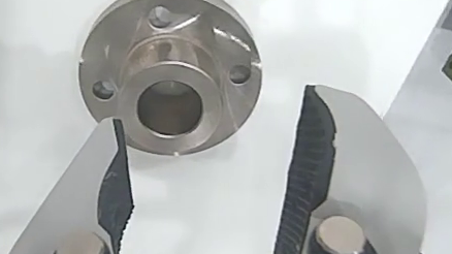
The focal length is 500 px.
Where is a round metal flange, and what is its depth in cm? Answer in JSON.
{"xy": [170, 84], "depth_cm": 14.5}
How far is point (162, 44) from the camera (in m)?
0.140
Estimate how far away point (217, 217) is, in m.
0.195
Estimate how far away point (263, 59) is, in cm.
15.7
